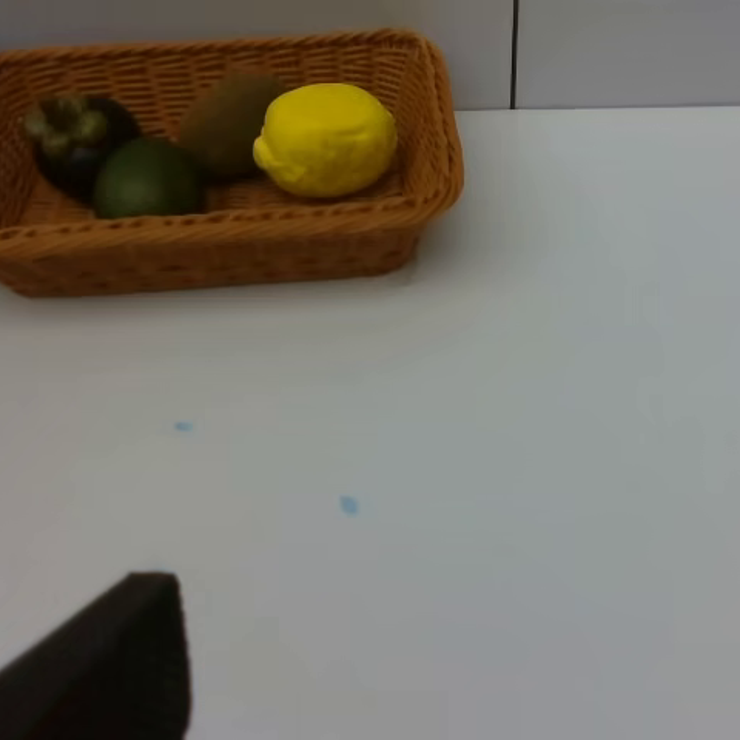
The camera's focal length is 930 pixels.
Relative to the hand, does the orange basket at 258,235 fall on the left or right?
From what I can see, left.
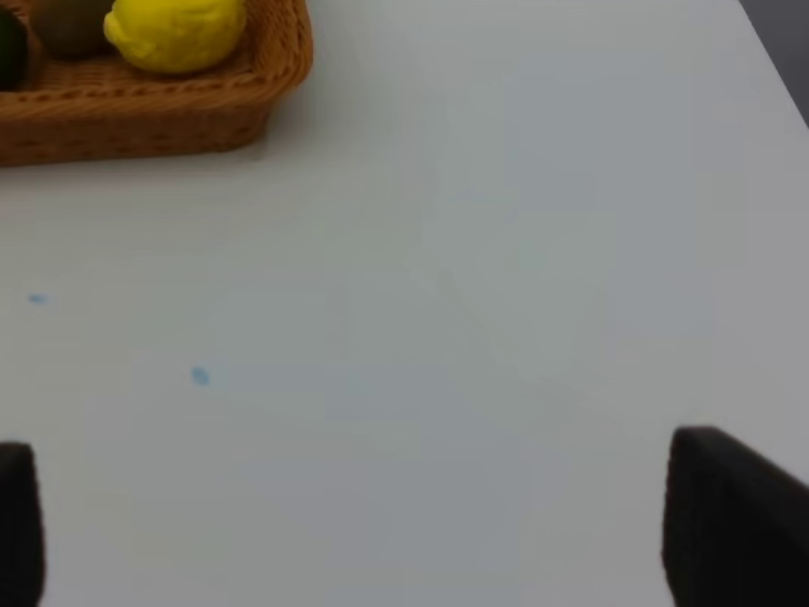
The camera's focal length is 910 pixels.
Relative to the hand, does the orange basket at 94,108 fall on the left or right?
From what I can see, left.
